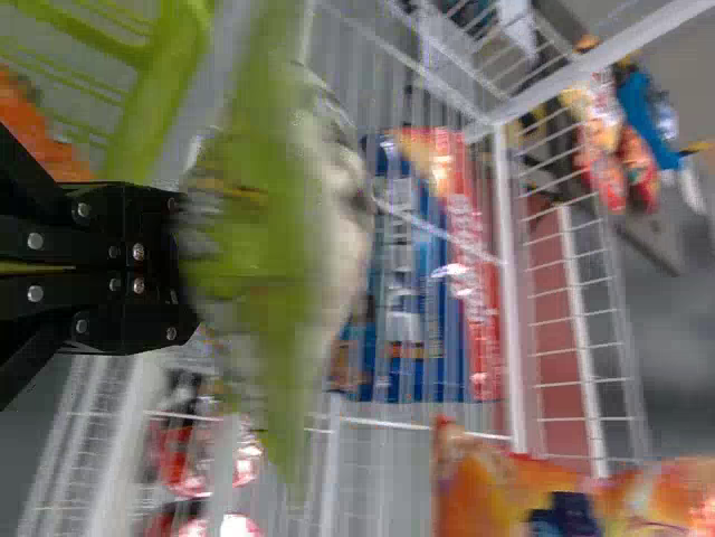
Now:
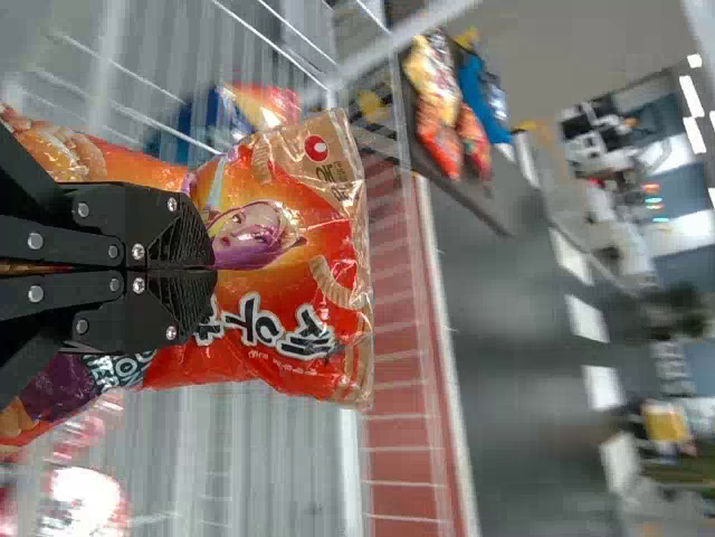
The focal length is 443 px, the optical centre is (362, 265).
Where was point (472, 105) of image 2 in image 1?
[638, 128]
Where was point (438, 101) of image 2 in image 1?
[597, 125]
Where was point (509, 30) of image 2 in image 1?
[682, 39]
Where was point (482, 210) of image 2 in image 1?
[648, 247]
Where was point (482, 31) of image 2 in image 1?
[645, 44]
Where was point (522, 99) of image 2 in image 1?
[694, 115]
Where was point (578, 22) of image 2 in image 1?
out of view
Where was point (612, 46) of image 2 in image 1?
out of view
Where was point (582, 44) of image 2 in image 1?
out of view
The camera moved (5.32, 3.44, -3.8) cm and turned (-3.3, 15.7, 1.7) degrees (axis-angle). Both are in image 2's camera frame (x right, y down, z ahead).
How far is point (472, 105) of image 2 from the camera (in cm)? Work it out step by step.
Same point in image 1: (638, 128)
Lens distortion: small
With the camera's turn undone = (638, 128) rotated by (3.3, -15.7, -1.7) degrees = (490, 112)
Parallax in x = 490 - 472 = 18 px
Pixels from centre = 490 - 362 = 128 px
Depth = (focal length * move right - pixels from centre * move ahead) / parallax = (443 * 5.32 - 128 * (-3.8)) / 18 = (2356.76 - (-486.4)) / 18 = 2843.16 / 18 = 158.0 cm
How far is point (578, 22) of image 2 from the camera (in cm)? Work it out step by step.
Same point in image 1: out of view, so can't triangulate
Depth by eye ≈ 172.2 cm
